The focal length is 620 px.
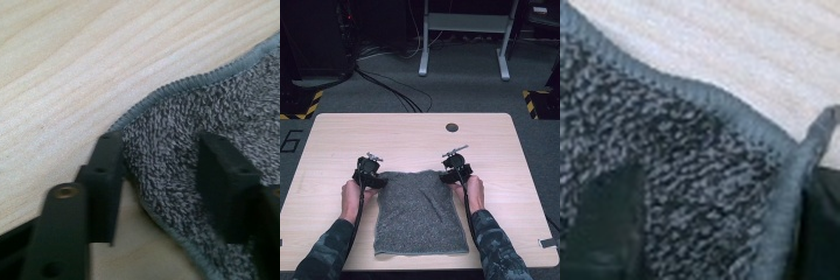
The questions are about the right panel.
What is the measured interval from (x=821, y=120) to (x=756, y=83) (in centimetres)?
1.5

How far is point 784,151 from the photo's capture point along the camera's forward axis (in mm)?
97

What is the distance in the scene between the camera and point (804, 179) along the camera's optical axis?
93 millimetres

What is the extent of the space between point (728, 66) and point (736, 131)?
3.1cm

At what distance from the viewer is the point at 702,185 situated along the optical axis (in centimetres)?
9.5

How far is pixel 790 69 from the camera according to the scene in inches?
4.96

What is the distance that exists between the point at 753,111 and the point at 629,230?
43mm

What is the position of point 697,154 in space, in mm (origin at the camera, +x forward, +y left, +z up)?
(97, 1, -2)

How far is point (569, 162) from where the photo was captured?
96mm

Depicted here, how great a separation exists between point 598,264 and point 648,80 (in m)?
0.04

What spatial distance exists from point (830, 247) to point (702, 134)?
28 mm

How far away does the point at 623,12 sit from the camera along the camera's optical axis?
0.428 feet

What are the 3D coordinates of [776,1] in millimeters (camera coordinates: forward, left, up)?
(131, -16, 29)

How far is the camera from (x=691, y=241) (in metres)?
0.09

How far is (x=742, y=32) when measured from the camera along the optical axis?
0.13m

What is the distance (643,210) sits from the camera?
90 mm

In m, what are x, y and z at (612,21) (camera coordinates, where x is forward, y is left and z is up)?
(0.130, 0.019, 0.025)
